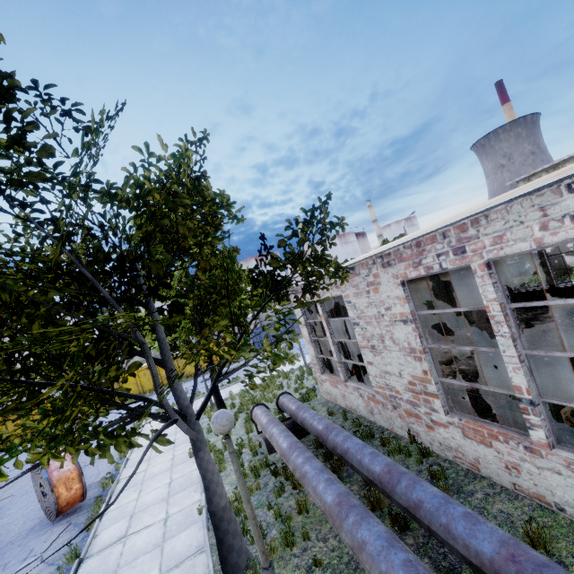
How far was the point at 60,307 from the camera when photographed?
12.0 feet

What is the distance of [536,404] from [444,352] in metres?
9.21

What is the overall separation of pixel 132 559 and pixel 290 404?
208 inches

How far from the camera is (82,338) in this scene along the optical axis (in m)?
3.00

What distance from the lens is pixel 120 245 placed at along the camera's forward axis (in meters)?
3.47

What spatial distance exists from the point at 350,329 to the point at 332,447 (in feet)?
23.9

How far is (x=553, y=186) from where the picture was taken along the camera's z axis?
11.8ft

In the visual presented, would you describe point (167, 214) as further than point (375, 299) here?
No

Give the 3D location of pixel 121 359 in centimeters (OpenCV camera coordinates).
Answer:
(-234, 102, 407)

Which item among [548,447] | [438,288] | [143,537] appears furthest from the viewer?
[438,288]

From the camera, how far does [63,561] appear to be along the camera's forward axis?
713 centimetres

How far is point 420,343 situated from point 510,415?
11.4 ft

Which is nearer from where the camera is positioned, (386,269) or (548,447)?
(548,447)

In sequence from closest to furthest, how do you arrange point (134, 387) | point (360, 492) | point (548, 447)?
point (548, 447) → point (360, 492) → point (134, 387)

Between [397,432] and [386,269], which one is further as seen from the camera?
[397,432]

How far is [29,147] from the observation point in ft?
7.57

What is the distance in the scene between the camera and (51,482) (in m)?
9.15

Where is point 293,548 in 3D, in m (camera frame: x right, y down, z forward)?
(0.13, 5.09, 5.59)

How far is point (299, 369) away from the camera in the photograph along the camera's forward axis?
715 inches

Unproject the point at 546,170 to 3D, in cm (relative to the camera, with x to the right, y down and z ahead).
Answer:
(1914, -856, 2116)

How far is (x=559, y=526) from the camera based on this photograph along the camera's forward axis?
4.46 m

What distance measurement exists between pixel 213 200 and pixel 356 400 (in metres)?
8.16

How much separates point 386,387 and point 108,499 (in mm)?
9888
